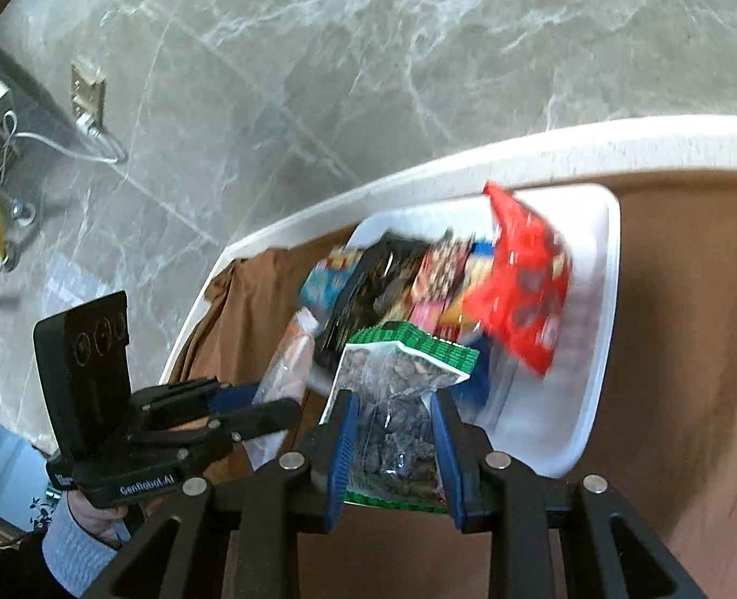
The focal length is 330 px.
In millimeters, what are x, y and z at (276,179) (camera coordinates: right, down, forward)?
(-125, -161, 406)

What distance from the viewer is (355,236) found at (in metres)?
0.39

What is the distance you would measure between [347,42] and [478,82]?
0.368 ft

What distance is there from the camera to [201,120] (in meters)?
0.33

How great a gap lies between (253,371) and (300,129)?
0.31 m

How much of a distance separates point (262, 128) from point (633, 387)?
0.42 m

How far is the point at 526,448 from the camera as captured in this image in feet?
0.50

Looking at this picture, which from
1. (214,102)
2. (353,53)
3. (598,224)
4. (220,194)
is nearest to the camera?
(598,224)

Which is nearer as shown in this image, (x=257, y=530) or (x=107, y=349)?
(x=257, y=530)

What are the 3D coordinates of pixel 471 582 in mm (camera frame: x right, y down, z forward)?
(62, 178, 139)

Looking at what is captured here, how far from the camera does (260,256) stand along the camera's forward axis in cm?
56.8

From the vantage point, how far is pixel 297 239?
0.50 meters

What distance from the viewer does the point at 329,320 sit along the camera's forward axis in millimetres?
269

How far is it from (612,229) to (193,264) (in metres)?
0.71

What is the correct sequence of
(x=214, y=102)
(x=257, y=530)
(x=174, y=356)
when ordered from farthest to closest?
(x=174, y=356)
(x=214, y=102)
(x=257, y=530)

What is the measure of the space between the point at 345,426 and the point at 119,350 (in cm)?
16.9

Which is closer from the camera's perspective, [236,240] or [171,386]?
[171,386]

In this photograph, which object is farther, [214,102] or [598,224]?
[214,102]

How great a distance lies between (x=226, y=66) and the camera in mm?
250

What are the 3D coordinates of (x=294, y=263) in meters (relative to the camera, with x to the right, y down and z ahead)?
(-0.114, -0.056, 0.492)

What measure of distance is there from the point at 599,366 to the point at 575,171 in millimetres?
180

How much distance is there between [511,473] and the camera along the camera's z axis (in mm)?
67

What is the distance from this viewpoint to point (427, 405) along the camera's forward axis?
119 millimetres
